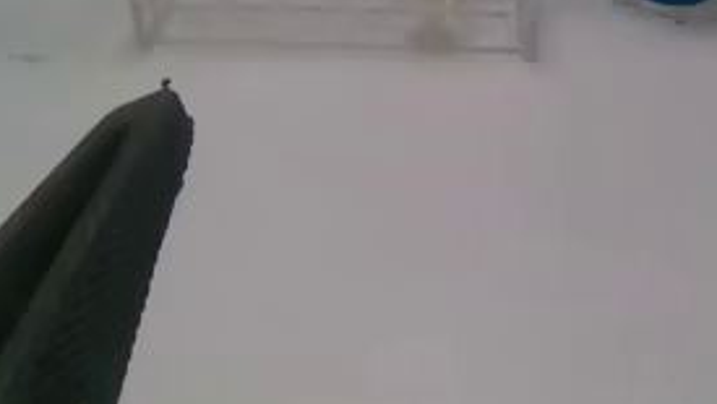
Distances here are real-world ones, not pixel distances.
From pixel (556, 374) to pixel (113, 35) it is 0.343 m.
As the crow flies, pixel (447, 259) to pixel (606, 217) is 0.081 m.
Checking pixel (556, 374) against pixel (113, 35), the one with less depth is pixel (556, 374).
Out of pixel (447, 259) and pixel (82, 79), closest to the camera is pixel (447, 259).
